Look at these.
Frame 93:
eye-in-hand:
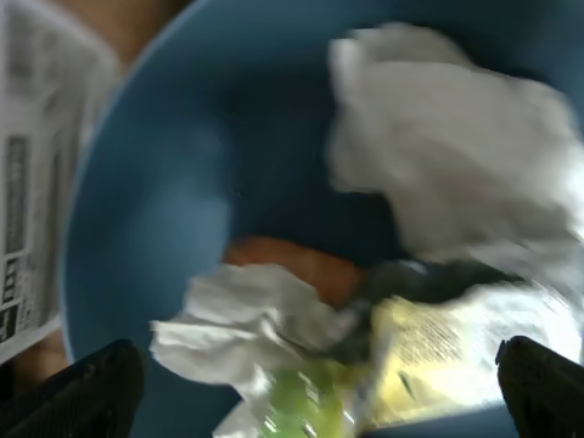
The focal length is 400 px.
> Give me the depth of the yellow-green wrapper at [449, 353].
114 mm
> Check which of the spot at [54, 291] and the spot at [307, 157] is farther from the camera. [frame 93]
the spot at [307, 157]
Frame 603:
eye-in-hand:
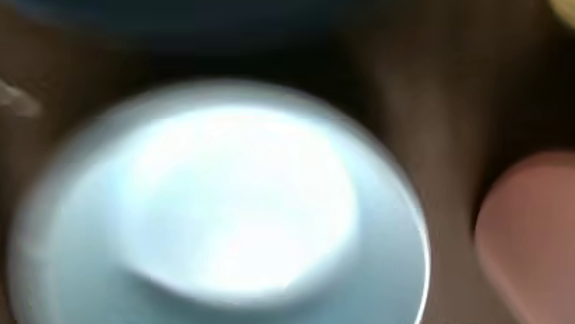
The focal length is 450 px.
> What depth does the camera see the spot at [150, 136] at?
173 mm
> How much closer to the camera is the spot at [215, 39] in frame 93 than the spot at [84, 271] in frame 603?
66 mm
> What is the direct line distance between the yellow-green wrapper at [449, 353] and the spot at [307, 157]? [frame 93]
84 mm
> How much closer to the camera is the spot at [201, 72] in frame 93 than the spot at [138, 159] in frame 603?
55 mm
